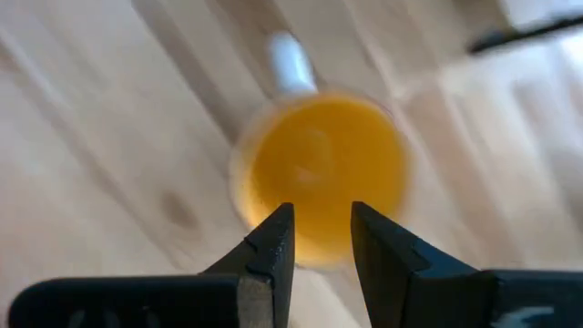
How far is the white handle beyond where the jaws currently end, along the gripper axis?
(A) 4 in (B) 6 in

B

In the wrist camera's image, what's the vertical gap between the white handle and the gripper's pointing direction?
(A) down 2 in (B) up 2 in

B

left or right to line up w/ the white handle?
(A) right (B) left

B

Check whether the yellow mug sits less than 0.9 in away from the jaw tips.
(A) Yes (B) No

B

